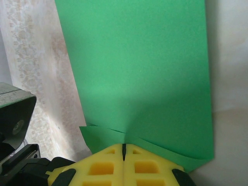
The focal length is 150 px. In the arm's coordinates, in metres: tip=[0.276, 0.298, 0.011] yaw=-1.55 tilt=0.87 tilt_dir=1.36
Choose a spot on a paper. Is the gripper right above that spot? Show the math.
Paper: pixel (139, 69)
Where the gripper would land: (129, 149)
Error right in the image ≈ 0.006 m
Error up in the image ≈ 0.050 m
Image right, in the arm's axes = (cos(yaw), sin(yaw)) = (cos(-1.55), sin(-1.55)) = (0.021, -1.000)
Image up, in the arm's axes = (-sin(yaw), cos(yaw)) = (1.000, 0.021)
Move = error right · image right + error up · image up = 0.006 · (0.021, -1.000) + 0.050 · (1.000, 0.021) = (0.050, -0.005) m
Target = tip + move = (0.276, 0.298) + (0.050, -0.005) = (0.326, 0.293) m
Length of the move = √(0.050² + (-0.005)²) = 0.050 m
Lined up (within 0.02 m)? 0.050 ≥ 0.02, so no
